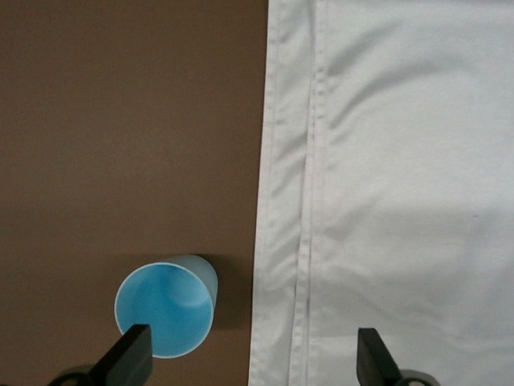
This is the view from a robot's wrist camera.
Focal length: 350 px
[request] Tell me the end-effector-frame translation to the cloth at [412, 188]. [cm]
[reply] Should be 14.2 cm to the right, 6.7 cm up and 18.4 cm forward.
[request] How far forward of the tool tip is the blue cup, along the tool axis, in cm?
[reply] About 18.3 cm, forward only.
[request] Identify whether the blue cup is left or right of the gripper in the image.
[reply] Left, as far as I can tell.
